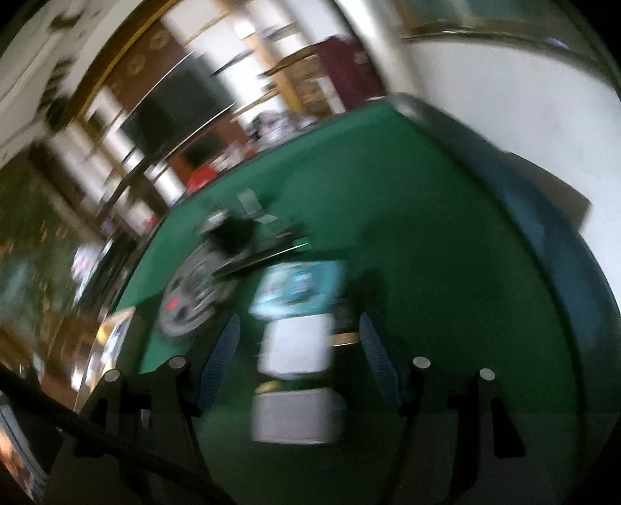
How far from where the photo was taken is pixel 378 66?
118.0 centimetres

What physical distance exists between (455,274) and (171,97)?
7.915 ft

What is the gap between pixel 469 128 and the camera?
23.3 centimetres

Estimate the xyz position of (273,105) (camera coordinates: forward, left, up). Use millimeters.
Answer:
(1786, 214, 1315)

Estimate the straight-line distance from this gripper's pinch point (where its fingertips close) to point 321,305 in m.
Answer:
0.044

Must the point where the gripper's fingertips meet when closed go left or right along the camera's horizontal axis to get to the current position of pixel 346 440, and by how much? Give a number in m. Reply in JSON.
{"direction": "right", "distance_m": 0.029}

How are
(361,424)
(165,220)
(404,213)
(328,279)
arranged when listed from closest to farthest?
(361,424)
(328,279)
(404,213)
(165,220)

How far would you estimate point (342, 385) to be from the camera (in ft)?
0.470

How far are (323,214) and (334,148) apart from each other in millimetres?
186

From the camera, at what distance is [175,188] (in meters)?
2.452

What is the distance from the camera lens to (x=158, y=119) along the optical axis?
5.713ft

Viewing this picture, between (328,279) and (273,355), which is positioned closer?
(273,355)

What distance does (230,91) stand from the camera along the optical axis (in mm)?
1710

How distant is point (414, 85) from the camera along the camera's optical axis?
130.4 cm

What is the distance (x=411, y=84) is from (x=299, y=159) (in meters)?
1.638

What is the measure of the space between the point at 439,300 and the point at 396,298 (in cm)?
3.3

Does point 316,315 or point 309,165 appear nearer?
point 316,315

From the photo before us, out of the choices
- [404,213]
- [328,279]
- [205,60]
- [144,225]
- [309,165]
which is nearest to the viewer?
[328,279]

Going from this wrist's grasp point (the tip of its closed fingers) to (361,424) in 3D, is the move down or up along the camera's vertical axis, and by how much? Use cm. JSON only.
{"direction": "down", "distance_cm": 6.8}

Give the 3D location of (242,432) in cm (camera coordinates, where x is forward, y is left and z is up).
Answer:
(14.9, 4.4, -14.0)

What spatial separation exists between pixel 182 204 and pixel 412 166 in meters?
0.708

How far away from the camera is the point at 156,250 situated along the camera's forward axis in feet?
1.854

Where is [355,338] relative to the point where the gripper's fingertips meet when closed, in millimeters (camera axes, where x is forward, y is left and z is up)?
(23, -38, -19)

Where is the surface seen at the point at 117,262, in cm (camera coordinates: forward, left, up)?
(149.3, 142.4, -5.0)

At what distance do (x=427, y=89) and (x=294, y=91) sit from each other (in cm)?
107.2

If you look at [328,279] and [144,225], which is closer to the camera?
[328,279]

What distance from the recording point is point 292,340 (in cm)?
16.0
